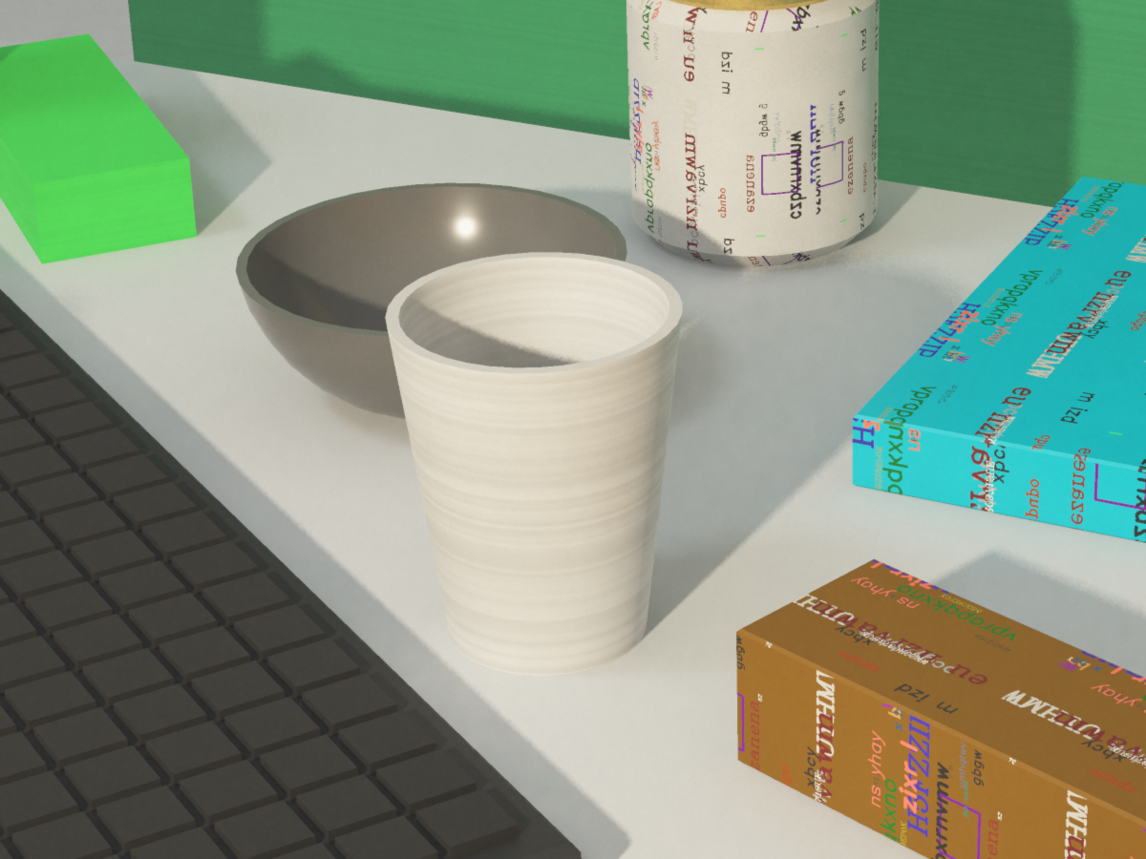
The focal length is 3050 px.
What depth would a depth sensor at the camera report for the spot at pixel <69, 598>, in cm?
73.2 centimeters
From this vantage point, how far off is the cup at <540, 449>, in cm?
69.0 centimeters
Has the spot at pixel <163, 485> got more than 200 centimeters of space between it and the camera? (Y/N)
N
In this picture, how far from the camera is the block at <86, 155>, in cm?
97.2 centimeters
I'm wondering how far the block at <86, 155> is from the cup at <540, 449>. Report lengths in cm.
33.1 centimeters
